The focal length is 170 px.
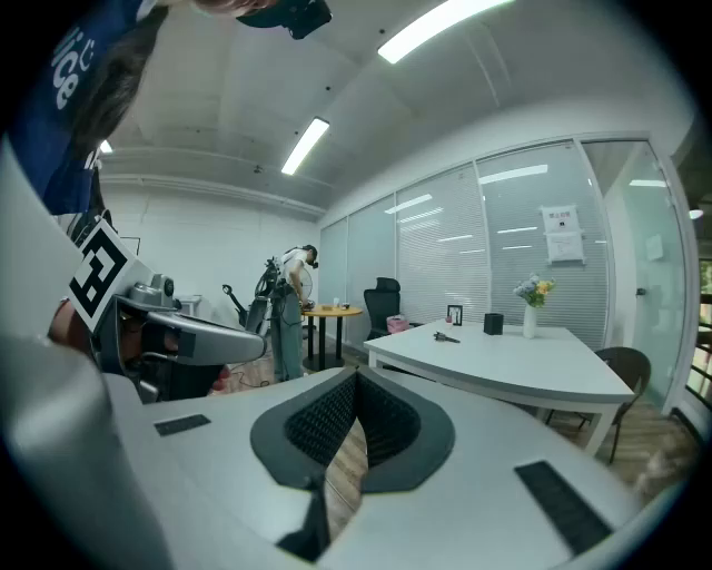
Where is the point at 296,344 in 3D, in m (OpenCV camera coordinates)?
(-0.566, 0.564, 1.484)

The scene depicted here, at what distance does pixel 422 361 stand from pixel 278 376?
5.290 feet

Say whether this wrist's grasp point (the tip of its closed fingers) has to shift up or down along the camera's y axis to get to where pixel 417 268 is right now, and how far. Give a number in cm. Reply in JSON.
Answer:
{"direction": "up", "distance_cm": 23.5}

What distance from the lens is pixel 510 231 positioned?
1.152 m

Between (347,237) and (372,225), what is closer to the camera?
(372,225)

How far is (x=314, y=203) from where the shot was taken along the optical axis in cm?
370.9

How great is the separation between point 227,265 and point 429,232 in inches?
135.88

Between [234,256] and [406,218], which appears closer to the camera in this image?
[406,218]

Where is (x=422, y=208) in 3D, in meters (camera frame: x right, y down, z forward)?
(0.784, -0.910, 1.852)

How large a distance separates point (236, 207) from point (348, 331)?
3311 mm

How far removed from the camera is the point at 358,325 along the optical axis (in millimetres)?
2668

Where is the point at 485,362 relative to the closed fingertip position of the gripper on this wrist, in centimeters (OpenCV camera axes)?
(47.0, 22.8, 38.2)

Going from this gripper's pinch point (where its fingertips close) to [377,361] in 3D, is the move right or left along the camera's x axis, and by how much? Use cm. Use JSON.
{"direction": "right", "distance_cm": 10.5}

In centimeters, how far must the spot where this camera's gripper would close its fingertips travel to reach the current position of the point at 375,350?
68.4

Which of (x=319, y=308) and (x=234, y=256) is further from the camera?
(x=234, y=256)

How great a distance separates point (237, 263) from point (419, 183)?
3383mm

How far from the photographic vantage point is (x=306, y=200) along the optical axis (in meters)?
3.580

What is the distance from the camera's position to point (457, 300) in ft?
5.011

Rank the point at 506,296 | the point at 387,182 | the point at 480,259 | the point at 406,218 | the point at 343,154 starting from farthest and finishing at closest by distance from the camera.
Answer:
1. the point at 343,154
2. the point at 387,182
3. the point at 406,218
4. the point at 480,259
5. the point at 506,296

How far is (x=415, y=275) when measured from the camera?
1916mm

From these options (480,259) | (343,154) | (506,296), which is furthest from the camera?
(343,154)

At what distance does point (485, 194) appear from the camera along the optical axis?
1.291m

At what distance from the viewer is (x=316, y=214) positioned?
143.99 inches

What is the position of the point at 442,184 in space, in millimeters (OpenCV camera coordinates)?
(977, -1148, 1645)

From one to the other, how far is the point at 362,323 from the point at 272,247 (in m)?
2.399

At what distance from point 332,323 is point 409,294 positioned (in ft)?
5.956

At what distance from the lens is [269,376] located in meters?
1.602
